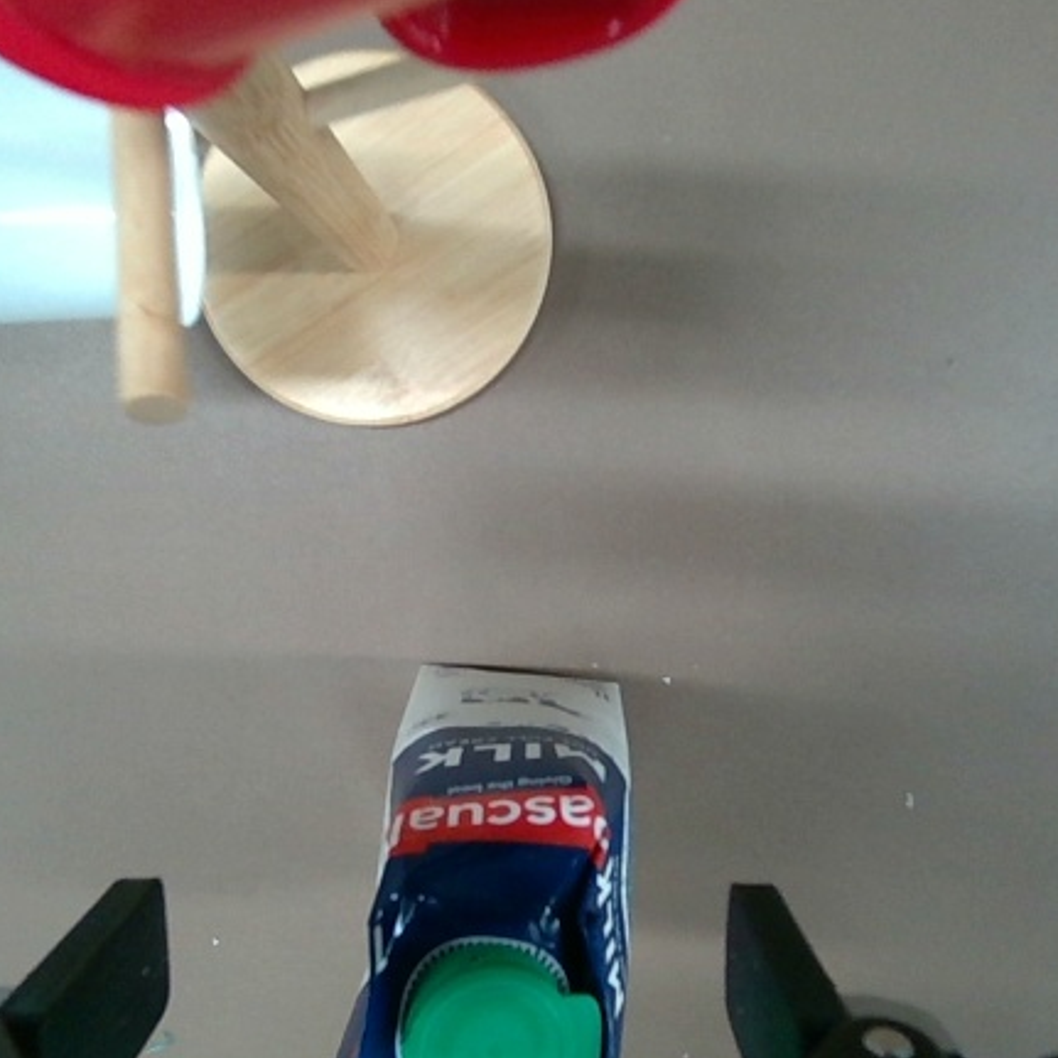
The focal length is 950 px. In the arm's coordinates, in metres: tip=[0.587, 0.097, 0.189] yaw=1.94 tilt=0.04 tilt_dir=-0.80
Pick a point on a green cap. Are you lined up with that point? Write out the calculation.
Green cap: at (501, 1046)
Spot straight below the gripper: (451, 914)
Offset right in the picture ~ 0.009 m
Offset up in the picture ~ -0.018 m
Picture right, in the arm's axes = (cos(yaw), sin(yaw)) = (cos(1.94), sin(1.94)) = (-0.361, 0.933)
Picture up, in the arm's axes = (-sin(yaw), cos(yaw)) = (-0.933, -0.361)
Move = offset right * picture right + offset up * picture up = 0.009 * (-0.361, 0.933) + (-0.018) * (-0.933, -0.361) = (0.014, 0.015) m
Target = tip + move = (0.587, 0.097) + (0.014, 0.015) = (0.601, 0.112) m
Length of the move = sqrt(0.014**2 + 0.015**2) = 0.021 m
Lined up (within 0.02 m)? 0.021 >= 0.02, so no
